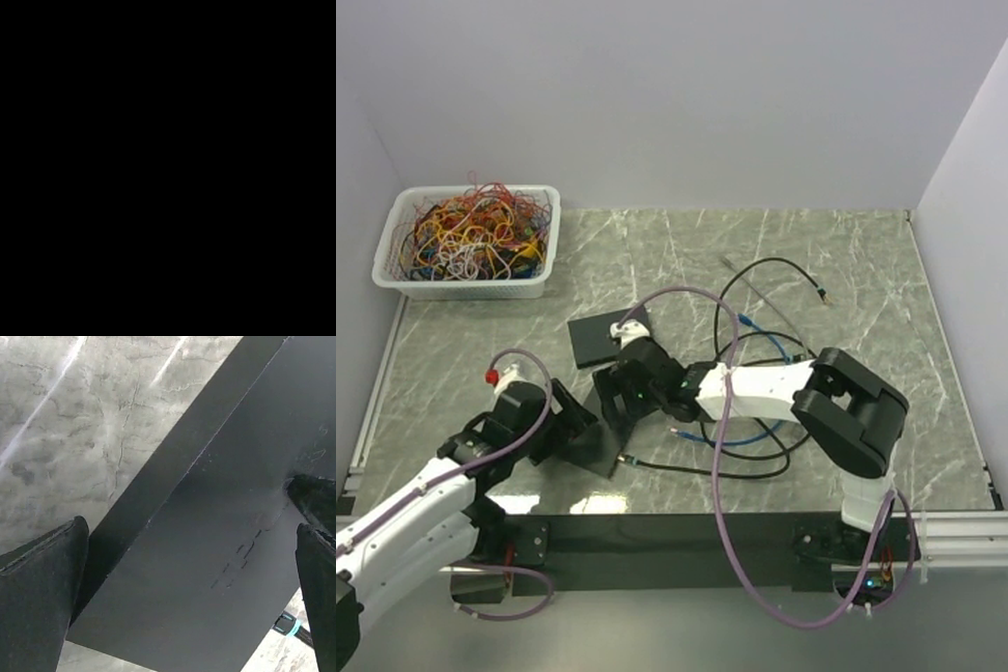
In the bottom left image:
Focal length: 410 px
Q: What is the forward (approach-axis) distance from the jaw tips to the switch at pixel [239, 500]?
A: 1.4 centimeters
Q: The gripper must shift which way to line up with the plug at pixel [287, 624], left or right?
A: Right
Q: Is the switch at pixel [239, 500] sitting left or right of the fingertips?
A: Right
